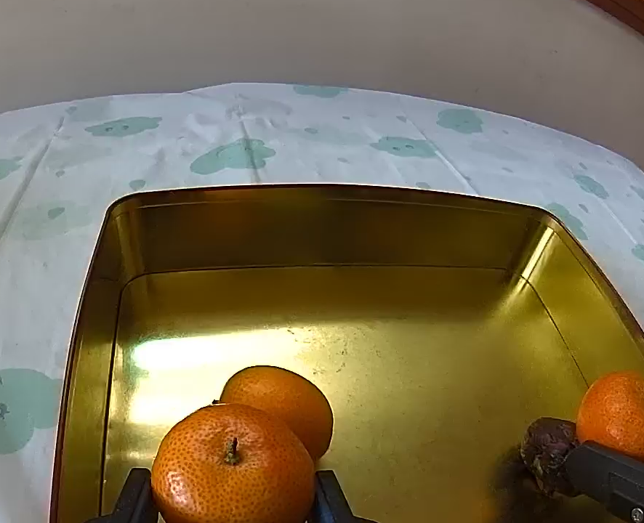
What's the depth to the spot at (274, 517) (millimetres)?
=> 89 millimetres
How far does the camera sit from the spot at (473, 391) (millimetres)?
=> 192 millimetres
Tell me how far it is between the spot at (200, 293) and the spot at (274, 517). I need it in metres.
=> 0.138 metres
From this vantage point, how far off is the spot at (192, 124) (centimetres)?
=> 36.8 centimetres
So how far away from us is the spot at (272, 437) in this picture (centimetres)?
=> 10.0 centimetres
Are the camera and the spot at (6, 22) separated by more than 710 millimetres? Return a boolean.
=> false
